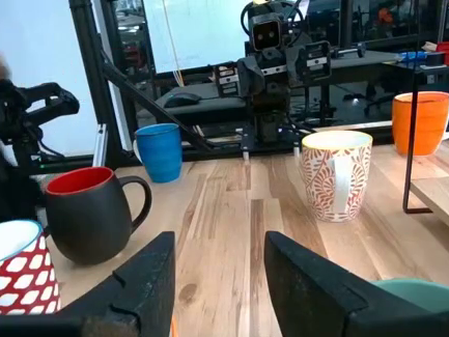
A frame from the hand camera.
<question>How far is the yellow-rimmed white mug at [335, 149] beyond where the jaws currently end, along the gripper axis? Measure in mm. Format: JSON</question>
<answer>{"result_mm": 296}</answer>
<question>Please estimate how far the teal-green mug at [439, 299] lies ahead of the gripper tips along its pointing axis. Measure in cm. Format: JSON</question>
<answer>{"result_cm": 6}</answer>
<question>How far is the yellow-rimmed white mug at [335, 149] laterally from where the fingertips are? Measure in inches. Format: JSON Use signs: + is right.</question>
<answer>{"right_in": 6}</answer>
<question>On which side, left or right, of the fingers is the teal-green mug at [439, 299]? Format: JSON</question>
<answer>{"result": "right"}</answer>
